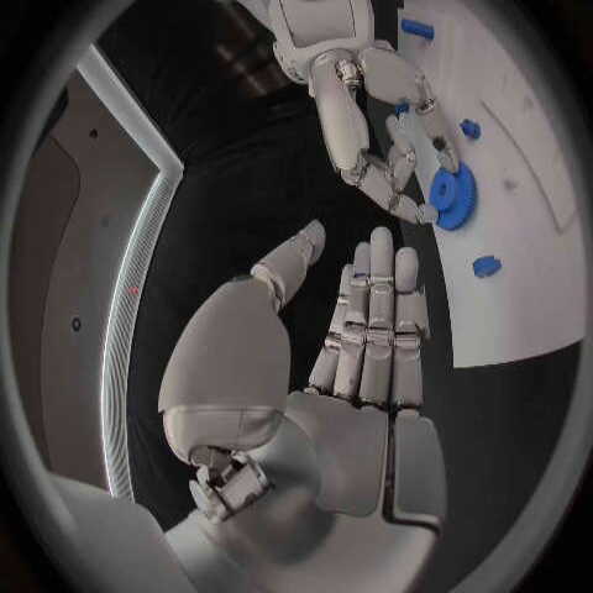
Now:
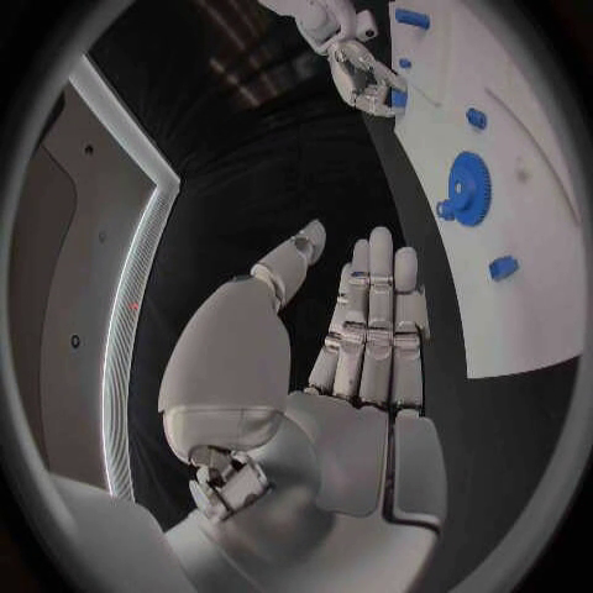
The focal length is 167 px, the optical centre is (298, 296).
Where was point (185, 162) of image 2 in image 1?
[189, 148]
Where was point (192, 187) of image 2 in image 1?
[194, 173]
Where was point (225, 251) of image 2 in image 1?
[226, 239]
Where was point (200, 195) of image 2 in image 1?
[203, 183]
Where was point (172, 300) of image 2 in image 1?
[172, 286]
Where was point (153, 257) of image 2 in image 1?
[154, 242]
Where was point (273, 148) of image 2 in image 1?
[277, 140]
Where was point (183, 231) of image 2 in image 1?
[185, 218]
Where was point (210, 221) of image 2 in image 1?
[212, 209]
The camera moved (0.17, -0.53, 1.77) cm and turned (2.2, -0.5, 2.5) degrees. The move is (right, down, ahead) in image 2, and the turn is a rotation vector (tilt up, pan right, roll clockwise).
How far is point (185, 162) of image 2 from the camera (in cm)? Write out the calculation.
Same point in image 1: (189, 148)
Lens distortion: too large to triangulate
Depth by eye ≈ 129.3 cm
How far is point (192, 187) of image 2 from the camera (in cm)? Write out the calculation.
Same point in image 1: (194, 173)
Lens distortion: too large to triangulate
Depth by eye ≈ 132.2 cm
